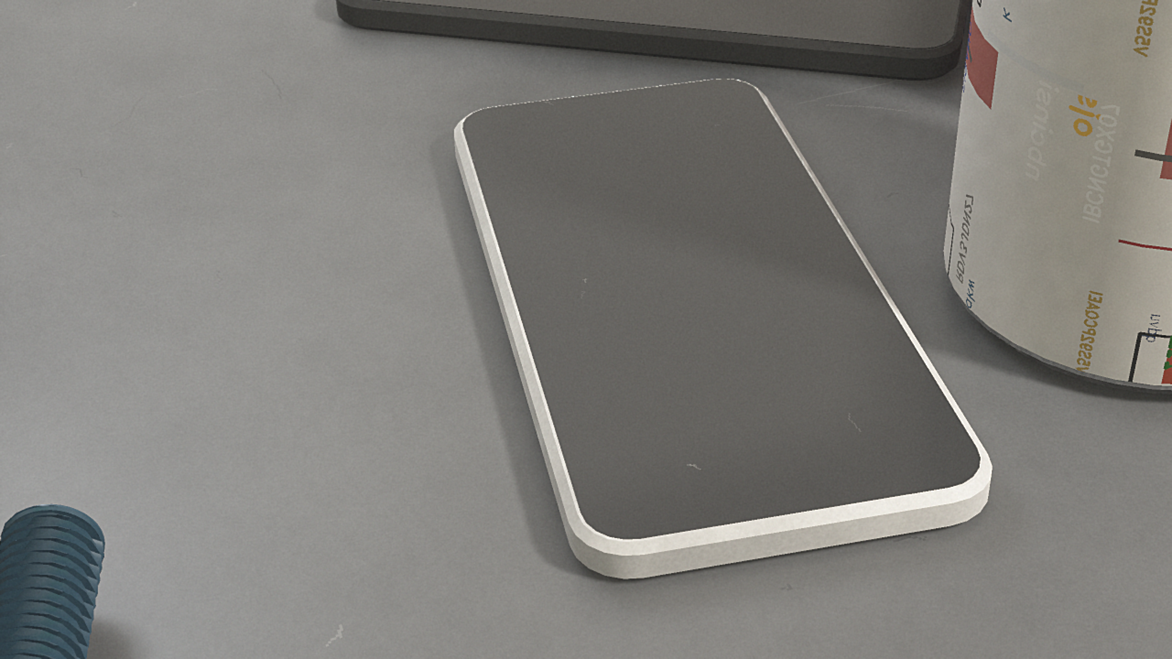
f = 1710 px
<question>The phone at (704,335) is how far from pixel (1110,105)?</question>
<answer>8.1 cm</answer>
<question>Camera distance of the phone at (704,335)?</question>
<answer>30.8 cm</answer>
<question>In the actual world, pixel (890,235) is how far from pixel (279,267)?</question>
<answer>12.4 cm</answer>
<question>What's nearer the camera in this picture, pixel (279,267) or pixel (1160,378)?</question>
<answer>pixel (1160,378)</answer>
